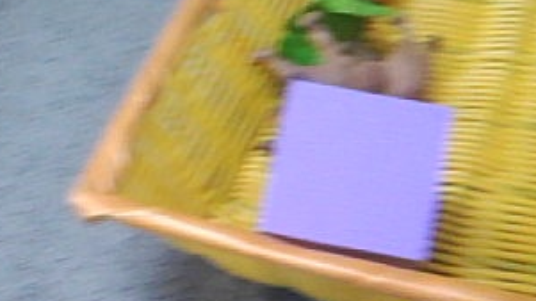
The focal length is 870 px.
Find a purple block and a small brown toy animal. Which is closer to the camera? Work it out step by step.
Purple block: pixel (358, 157), depth ~ 31.6 cm
Small brown toy animal: pixel (349, 66), depth ~ 40.4 cm
Depths: 31.6 < 40.4
Closer to the camera: purple block
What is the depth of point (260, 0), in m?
0.446
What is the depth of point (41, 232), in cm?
39.6
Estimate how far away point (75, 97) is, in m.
0.457
